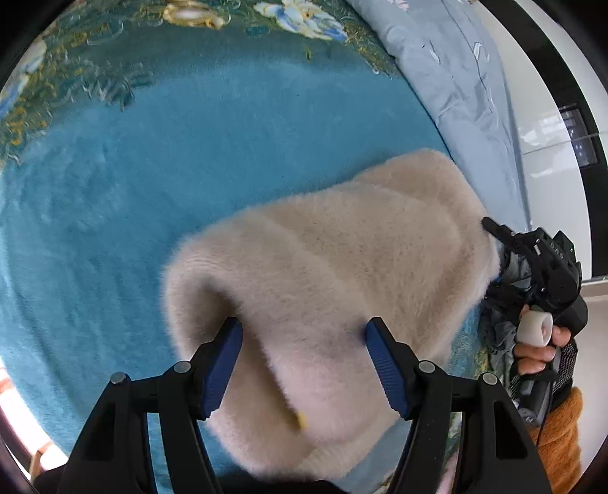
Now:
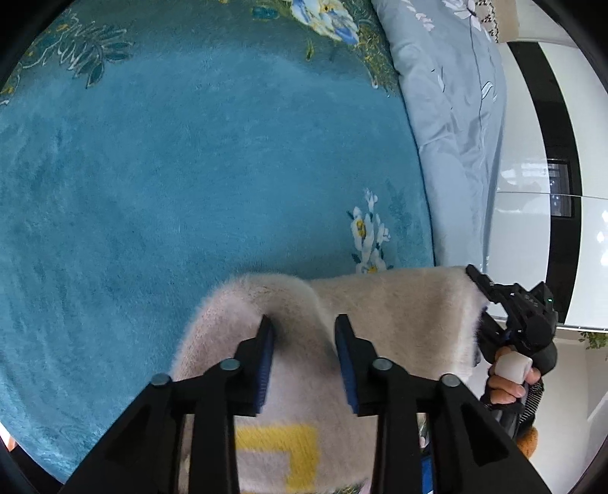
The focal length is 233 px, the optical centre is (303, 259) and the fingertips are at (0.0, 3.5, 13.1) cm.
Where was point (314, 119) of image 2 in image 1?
[331, 109]
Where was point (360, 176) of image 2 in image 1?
[388, 153]
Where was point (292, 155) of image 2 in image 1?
[321, 141]
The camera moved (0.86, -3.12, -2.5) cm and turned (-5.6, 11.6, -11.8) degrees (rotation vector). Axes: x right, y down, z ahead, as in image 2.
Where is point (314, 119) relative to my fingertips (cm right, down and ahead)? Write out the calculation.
Match in image 1: (331, 109)
Lens distortion: too large to triangulate
Depth ≈ 25.4 cm
Right of the camera ≈ 1.3 cm
Down from the camera ≈ -17.6 cm
From the fingertips = (right, down, depth) − fingertips = (1.3, -17.6, 25.4) − (0.0, 3.5, 13.1) = (1.3, -21.1, 12.3) cm
Would the fingertips close on that exact spot? no
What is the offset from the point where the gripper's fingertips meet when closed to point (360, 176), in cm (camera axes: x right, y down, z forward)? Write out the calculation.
Match in image 1: (388, 153)
Lens distortion: too large to triangulate
Depth ≈ 31.8 cm
Right of the camera ≈ 8.3 cm
Down from the camera ≈ -12.2 cm
From the fingertips = (right, down, depth) − fingertips = (8.3, -12.2, 31.8) − (0.0, 3.5, 13.1) = (8.3, -15.7, 18.7) cm
Would the fingertips close on that exact spot? no
